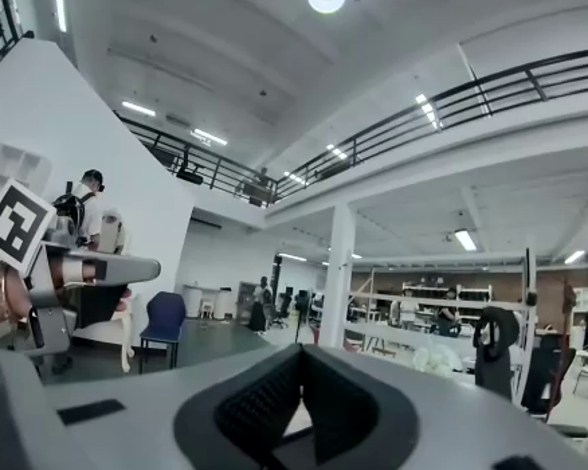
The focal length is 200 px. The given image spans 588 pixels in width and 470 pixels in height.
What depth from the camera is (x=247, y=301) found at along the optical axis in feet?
18.50

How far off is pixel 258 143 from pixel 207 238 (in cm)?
436.5

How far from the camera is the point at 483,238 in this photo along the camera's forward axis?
3003mm

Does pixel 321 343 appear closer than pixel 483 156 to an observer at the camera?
No

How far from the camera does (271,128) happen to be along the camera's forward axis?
21.956 ft

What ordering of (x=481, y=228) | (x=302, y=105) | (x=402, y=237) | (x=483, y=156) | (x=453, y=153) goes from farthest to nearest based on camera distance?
1. (x=302, y=105)
2. (x=402, y=237)
3. (x=481, y=228)
4. (x=453, y=153)
5. (x=483, y=156)

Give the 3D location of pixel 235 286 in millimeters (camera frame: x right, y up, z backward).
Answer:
(-1643, -1432, -5497)

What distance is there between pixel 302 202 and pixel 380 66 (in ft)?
9.89

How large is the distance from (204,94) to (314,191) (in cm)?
538.0

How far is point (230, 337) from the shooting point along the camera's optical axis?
372.4cm

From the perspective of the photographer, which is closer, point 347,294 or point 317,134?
point 347,294

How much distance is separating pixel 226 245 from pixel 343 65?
5448 mm

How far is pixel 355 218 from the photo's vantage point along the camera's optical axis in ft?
9.23

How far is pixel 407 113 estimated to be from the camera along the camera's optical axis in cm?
248.0

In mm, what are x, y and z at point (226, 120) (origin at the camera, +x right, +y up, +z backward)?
(-2390, 4026, -6541)

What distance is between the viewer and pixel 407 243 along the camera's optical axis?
4.69 m

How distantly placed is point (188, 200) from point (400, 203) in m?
3.16

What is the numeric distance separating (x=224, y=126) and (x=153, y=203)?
5.78 meters

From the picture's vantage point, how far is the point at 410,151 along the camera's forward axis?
2.00 m

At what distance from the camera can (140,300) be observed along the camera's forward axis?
6.770ft

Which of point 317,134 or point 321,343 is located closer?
point 321,343

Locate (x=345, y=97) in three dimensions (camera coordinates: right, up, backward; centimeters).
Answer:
(102.2, 284.2, -369.7)

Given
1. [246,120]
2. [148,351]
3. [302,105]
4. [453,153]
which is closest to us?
[453,153]
